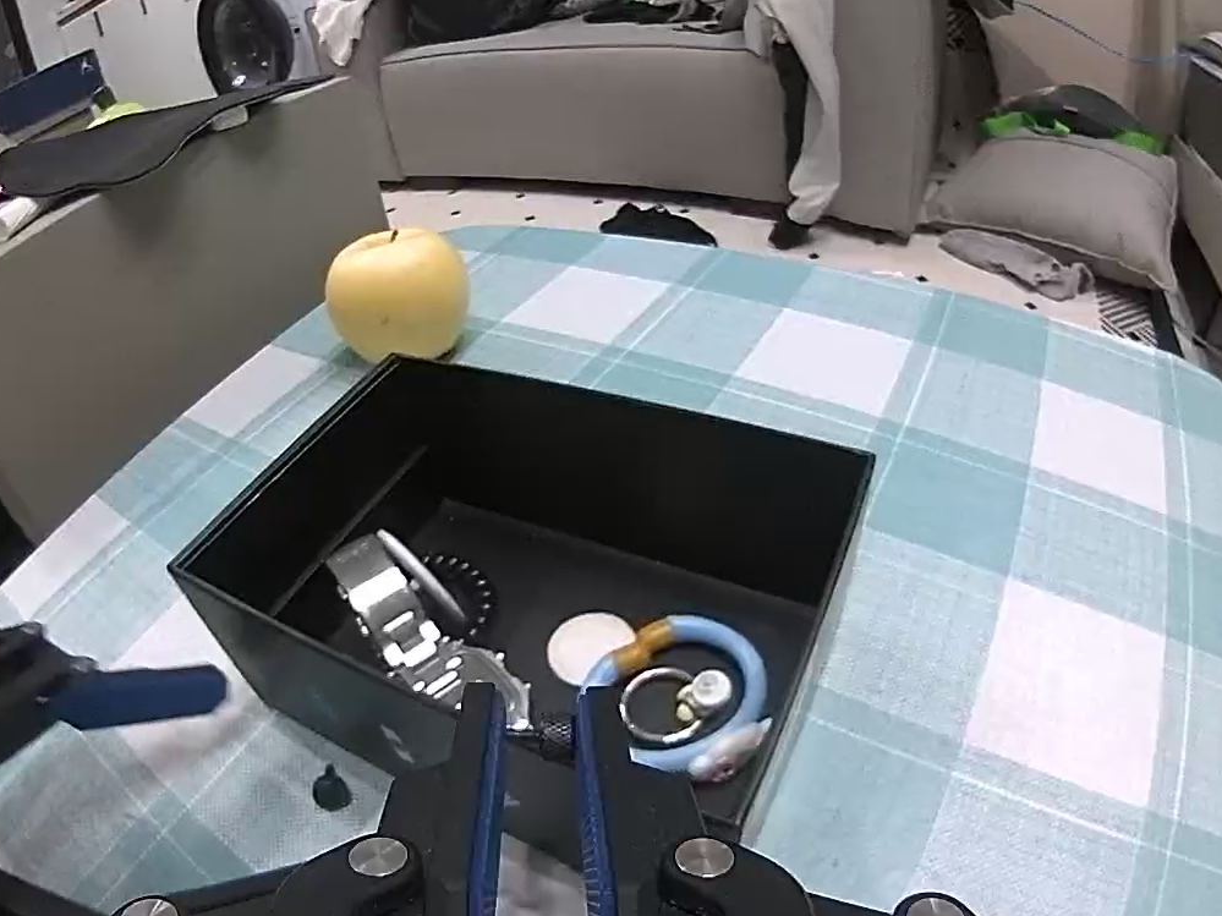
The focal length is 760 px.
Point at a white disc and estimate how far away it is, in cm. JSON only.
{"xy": [584, 638], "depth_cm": 25.0}
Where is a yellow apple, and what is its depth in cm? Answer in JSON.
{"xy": [400, 285], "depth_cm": 35.3}
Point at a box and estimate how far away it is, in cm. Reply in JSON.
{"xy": [584, 500], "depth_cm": 27.0}
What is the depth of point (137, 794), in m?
0.229
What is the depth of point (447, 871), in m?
0.078
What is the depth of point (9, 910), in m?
0.120
